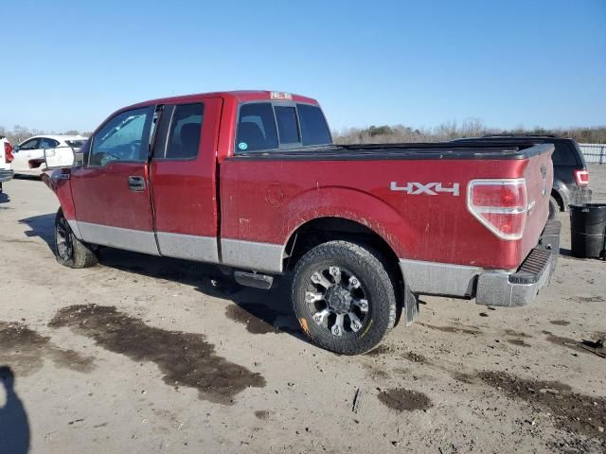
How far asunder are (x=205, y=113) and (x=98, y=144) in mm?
1917

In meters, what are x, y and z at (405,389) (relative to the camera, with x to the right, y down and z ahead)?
(0.74, 1.17, 3.40)

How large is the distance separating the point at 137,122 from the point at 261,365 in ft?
10.1

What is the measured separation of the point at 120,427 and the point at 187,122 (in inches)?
114

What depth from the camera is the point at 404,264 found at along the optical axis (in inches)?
138

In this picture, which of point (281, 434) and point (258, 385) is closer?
point (281, 434)

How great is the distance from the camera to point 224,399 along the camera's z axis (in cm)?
329

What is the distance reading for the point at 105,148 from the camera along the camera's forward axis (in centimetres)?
561

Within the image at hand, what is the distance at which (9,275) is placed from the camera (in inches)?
241

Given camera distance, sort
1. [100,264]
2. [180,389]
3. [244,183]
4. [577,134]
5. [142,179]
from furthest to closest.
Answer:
[577,134] > [100,264] > [142,179] > [244,183] > [180,389]

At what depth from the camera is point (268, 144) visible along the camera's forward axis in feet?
16.1

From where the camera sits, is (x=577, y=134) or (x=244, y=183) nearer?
(x=244, y=183)

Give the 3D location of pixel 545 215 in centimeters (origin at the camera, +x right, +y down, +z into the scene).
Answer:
(228, -11, 442)

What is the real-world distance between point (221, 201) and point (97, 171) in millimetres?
2051

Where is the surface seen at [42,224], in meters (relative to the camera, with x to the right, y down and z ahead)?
(-5.31, -0.05, 9.61)

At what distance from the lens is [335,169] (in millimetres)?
3656

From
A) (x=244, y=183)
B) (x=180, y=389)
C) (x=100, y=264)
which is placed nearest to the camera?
(x=180, y=389)

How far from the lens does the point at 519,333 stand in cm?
434

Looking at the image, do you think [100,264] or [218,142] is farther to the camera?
[100,264]

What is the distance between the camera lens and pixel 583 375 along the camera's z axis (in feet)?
11.6

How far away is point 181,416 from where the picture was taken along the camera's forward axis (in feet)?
10.1

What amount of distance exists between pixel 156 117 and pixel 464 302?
3866 millimetres

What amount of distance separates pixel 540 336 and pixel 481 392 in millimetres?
1298
